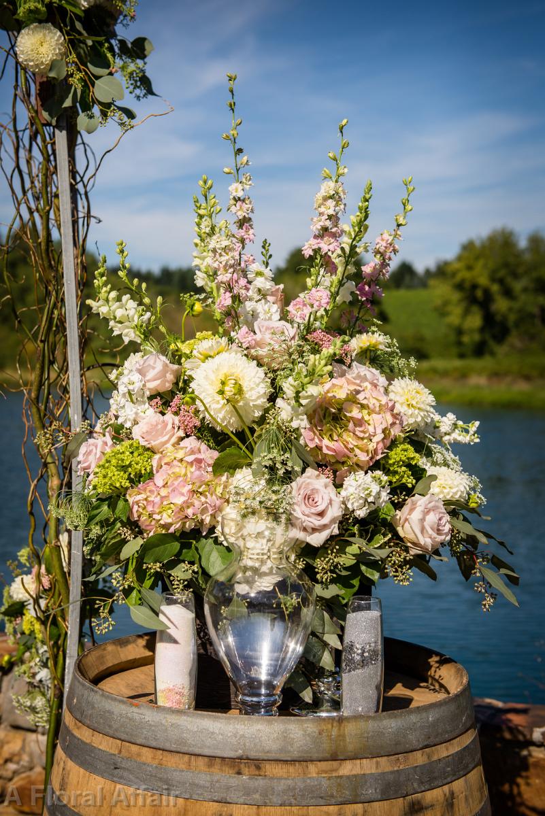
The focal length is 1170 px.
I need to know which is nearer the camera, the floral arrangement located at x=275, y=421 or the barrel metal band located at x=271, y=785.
That would be the barrel metal band.
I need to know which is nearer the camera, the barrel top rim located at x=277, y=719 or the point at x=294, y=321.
That would be the barrel top rim located at x=277, y=719.
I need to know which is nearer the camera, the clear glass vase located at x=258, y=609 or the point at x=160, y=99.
That would be the clear glass vase located at x=258, y=609.
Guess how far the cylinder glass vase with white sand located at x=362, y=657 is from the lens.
I'd say 1683 millimeters.
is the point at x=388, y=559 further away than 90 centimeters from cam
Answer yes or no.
yes
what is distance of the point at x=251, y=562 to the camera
It's 1657 millimeters away.
